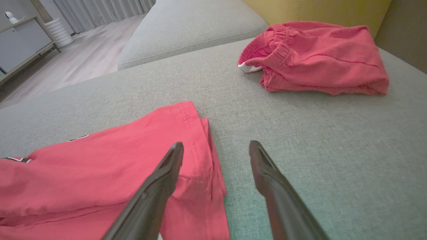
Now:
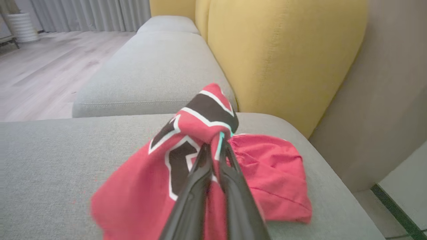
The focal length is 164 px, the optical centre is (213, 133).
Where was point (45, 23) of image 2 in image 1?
[74, 25]
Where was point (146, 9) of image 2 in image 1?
out of view
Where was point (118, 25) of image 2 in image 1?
[136, 8]
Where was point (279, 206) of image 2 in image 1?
[349, 70]
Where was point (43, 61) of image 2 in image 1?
[83, 57]
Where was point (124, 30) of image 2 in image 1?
[143, 12]
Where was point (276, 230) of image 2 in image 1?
[347, 102]
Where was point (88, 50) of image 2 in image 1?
[116, 38]
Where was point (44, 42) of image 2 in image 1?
[78, 41]
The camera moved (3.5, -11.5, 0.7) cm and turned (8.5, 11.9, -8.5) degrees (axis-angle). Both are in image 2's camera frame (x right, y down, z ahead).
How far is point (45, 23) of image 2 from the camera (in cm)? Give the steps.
Match in image 1: (74, 25)
Lens distortion: too large to triangulate
Depth ≈ 276.1 cm
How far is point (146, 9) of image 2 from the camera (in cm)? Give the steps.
Match in image 1: out of view, so can't triangulate
Depth ≈ 290.9 cm
